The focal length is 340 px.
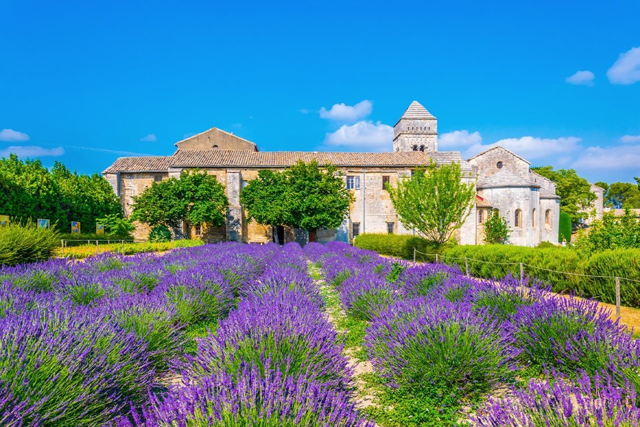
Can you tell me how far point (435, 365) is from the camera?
2951 millimetres

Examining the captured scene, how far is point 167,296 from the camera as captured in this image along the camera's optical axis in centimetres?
455

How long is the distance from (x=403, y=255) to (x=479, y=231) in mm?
11363

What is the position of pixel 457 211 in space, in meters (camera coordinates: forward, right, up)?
(14.36, 5.87, 0.07)

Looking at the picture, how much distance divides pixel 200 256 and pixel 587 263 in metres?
10.0

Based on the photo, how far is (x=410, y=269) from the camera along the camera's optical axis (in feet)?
24.0

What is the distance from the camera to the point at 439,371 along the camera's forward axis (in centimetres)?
294

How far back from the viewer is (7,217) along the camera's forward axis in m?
11.4

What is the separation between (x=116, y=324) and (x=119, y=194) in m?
28.8

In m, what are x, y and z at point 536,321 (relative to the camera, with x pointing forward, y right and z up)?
(3.68, 2.37, -1.18)

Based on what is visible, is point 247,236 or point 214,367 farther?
point 247,236

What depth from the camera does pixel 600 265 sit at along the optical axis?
7.82 m

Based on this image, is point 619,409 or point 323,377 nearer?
point 619,409

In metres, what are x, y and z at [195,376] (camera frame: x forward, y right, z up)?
(2.50, -0.93, -1.22)

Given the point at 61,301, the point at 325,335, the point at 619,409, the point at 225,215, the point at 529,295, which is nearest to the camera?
the point at 619,409

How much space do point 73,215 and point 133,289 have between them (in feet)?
68.3

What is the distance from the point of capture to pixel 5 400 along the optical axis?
5.59 ft

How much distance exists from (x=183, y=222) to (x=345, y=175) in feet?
44.2

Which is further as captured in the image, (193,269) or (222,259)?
(222,259)

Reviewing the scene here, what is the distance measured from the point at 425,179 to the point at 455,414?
12892mm

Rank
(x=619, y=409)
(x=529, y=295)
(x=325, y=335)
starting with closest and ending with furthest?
(x=619, y=409) → (x=325, y=335) → (x=529, y=295)

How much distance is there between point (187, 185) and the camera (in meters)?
23.1

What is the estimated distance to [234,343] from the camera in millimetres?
2686
